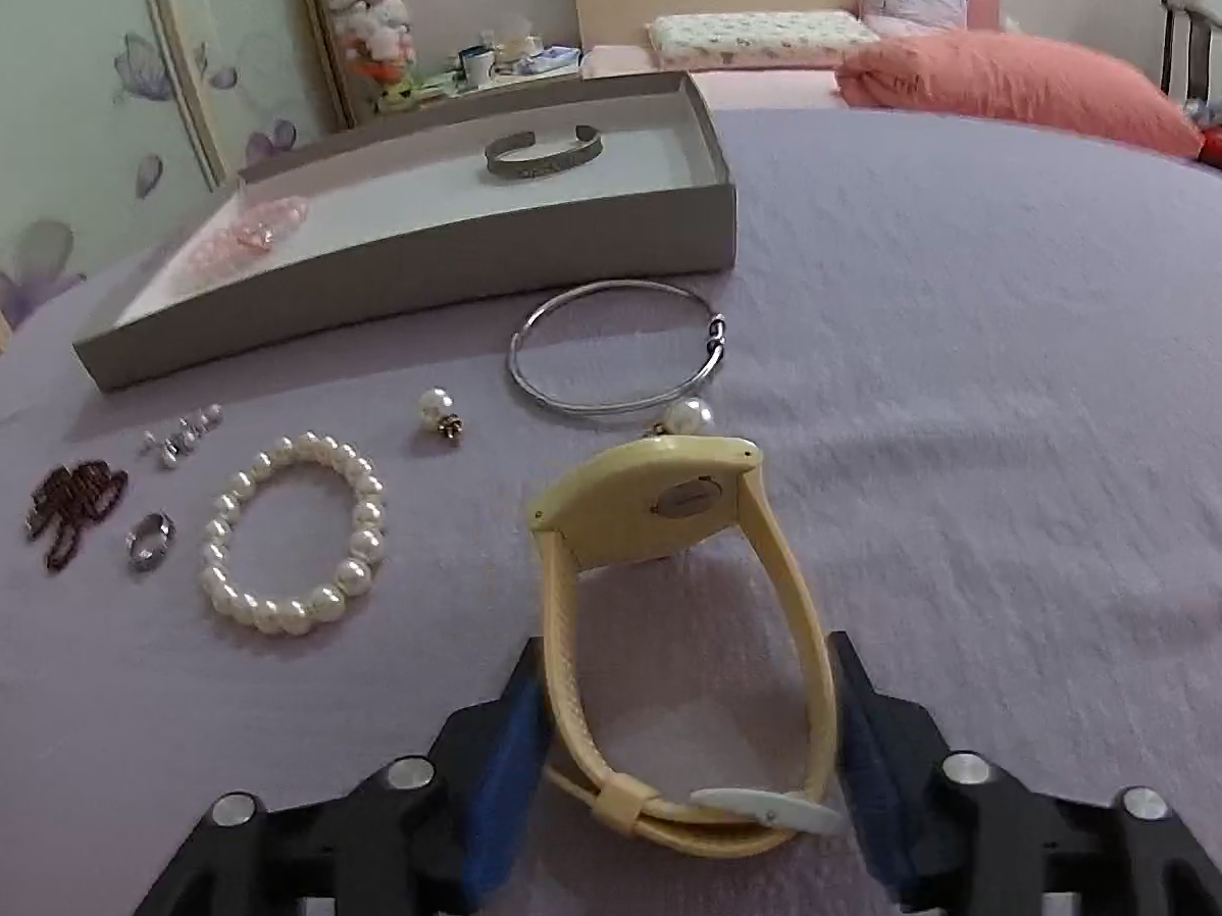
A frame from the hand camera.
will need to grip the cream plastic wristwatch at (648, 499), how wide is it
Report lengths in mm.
50 millimetres
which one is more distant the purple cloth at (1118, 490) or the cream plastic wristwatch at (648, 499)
the purple cloth
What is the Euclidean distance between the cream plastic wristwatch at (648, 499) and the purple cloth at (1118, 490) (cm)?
13.5 centimetres
